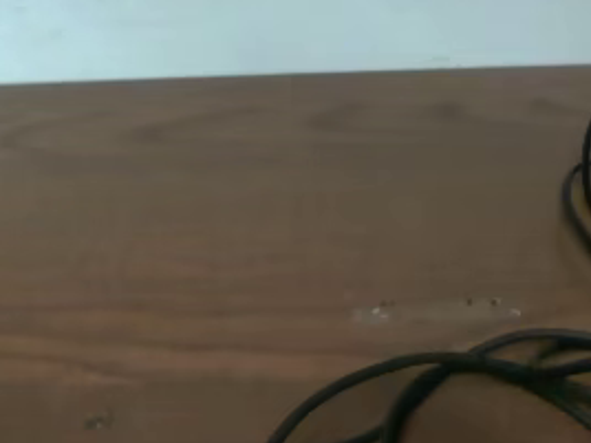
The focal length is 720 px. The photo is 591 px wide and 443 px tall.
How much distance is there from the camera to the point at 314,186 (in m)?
0.459

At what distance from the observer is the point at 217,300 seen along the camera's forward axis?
1.221 ft

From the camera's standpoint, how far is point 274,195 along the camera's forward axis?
1.487 feet

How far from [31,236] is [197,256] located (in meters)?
0.106

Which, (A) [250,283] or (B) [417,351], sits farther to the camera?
(A) [250,283]

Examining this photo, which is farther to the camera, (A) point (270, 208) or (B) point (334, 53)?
(B) point (334, 53)

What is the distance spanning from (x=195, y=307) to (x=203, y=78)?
11.36 inches

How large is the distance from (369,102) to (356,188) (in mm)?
126

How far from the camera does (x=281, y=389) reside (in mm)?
321

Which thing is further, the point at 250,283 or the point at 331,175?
the point at 331,175

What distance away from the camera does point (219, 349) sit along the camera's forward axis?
343 millimetres

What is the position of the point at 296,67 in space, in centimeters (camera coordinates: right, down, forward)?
(0.1, -12.9, 59.5)

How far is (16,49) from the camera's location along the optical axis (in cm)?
58.9

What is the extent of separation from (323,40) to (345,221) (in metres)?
0.215

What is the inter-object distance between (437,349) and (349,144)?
7.97 inches

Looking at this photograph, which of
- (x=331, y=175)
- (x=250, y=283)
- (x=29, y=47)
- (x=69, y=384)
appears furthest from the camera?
(x=29, y=47)

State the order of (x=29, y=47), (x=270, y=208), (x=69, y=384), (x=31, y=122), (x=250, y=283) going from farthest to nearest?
(x=29, y=47)
(x=31, y=122)
(x=270, y=208)
(x=250, y=283)
(x=69, y=384)

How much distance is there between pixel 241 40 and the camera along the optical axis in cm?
58.3

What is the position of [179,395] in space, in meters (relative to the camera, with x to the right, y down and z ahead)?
(-0.052, 0.077, 0.319)

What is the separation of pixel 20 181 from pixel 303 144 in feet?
0.642

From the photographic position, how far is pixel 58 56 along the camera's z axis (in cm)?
59.2

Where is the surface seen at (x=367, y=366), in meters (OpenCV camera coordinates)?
(0.032, 0.066, 0.330)

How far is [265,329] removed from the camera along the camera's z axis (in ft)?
1.156
